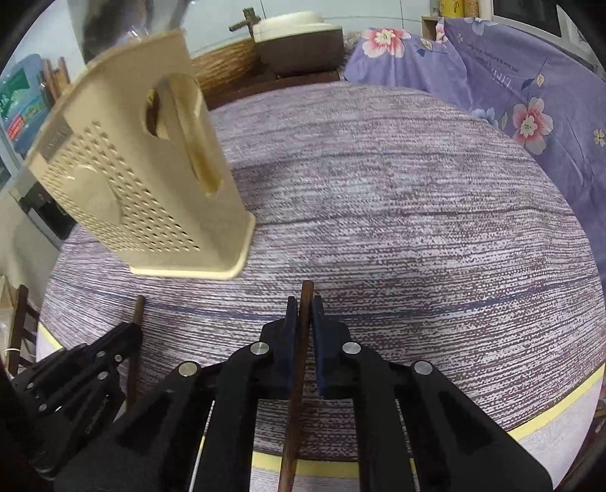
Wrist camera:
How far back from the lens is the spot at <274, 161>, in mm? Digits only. 238
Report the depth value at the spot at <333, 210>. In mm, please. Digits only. 178
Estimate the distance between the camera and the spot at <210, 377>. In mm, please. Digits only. 67
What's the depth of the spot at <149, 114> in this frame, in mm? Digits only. 71
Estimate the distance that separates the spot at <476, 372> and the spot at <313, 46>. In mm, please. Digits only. 652
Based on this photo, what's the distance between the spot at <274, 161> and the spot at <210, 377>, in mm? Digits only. 218
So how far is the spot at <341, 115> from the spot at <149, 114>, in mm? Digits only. 267
